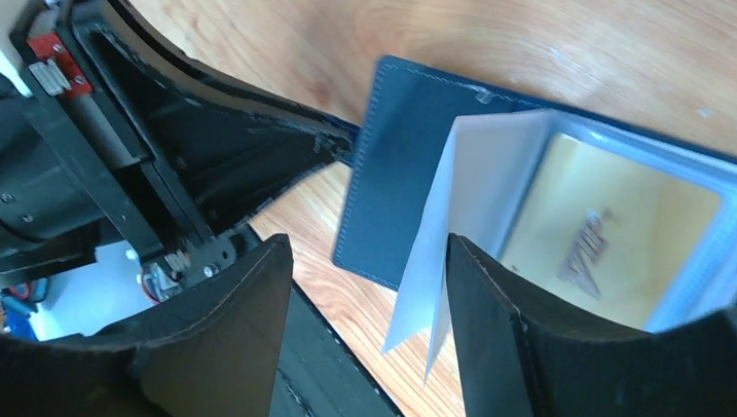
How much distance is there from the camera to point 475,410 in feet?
0.349

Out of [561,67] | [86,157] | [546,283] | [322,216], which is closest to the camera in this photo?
[86,157]

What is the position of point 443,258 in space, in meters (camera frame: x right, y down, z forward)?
(0.027, 0.018, 0.159)

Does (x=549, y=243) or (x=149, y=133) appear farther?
(x=549, y=243)

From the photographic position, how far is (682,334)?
1.55 inches

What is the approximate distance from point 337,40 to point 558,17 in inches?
4.40

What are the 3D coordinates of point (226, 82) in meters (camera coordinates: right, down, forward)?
(-0.061, -0.054, 0.187)

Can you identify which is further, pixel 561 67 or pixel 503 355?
pixel 561 67

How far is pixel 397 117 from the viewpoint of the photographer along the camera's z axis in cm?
18.7

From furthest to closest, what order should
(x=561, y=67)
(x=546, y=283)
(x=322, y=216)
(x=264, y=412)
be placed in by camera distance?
(x=322, y=216) → (x=546, y=283) → (x=561, y=67) → (x=264, y=412)

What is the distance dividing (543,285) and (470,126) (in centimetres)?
9.2

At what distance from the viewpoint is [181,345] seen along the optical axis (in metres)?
0.065

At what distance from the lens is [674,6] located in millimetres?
142

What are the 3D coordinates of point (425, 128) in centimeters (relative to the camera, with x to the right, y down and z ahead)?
(2.4, -3.4, 18.5)

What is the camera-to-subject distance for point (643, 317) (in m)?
0.167

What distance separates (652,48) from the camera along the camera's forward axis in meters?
0.148

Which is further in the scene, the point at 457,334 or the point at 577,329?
the point at 457,334

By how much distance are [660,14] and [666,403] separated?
149mm

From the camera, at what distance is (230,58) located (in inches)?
11.33

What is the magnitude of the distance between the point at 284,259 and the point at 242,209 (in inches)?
2.76

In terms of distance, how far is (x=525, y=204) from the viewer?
0.610 feet

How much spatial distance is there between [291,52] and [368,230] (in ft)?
0.391

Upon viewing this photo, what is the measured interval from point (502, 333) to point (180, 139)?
0.139 m
